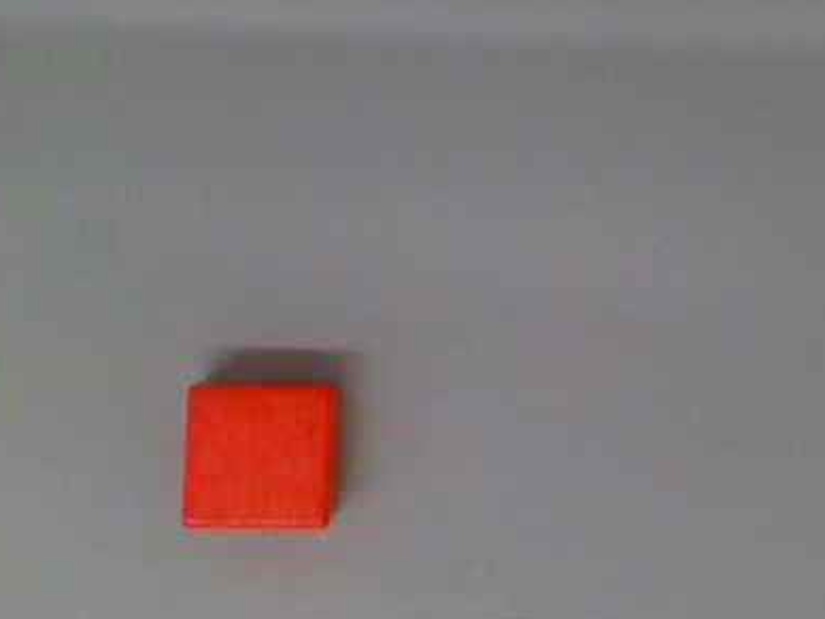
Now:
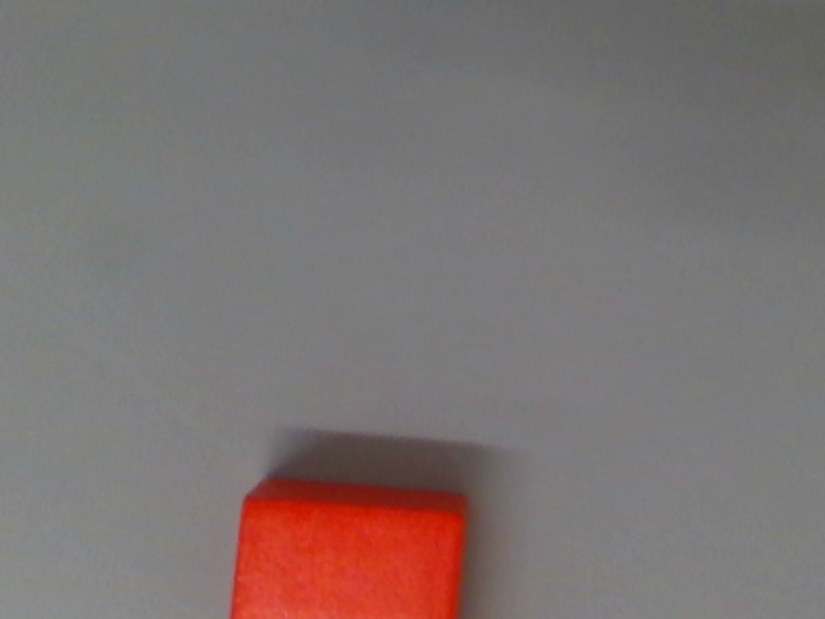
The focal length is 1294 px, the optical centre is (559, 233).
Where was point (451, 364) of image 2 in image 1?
[324, 300]
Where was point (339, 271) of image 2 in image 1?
[246, 243]
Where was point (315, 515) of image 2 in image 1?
[236, 397]
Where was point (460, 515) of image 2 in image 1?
[332, 395]
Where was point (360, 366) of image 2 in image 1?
[264, 305]
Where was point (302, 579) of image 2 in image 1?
[230, 438]
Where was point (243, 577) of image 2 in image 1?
[191, 439]
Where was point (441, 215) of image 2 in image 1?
[311, 202]
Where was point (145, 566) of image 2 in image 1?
[129, 445]
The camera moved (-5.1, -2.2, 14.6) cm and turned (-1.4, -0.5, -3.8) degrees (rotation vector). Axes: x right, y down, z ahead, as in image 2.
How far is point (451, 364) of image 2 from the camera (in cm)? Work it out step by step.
Match in image 1: (324, 300)
Lens distortion: small
Corrected for the turn = (324, 300) rotated by (1.4, 0.5, 3.8) degrees = (333, 253)
Disparity in x = 333 - 451 = -118 px
Pixels from centre = 333 - 559 = -226 px
Depth = (focal length * move right - pixels from centre * move ahead) / disparity = (1294 * (-5.1) - (-226) * 14.6) / (-118) = (-6599.4 - (-3299.6)) / (-118) = -3299.8 / (-118) = 28.0 cm
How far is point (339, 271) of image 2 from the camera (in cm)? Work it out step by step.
Match in image 1: (246, 243)
Lens distortion: small
Corrected for the turn = (246, 243) rotated by (1.4, 0.5, 3.8) degrees = (259, 191)
Disparity in x = 259 - 339 = -80 px
Pixels from centre = 259 - 559 = -300 px
Depth = (focal length * move right - pixels from centre * move ahead) / disparity = (1294 * (-5.1) - (-300) * 14.6) / (-80) = (-6599.4 - (-4380)) / (-80) = -2219.4 / (-80) = 27.7 cm
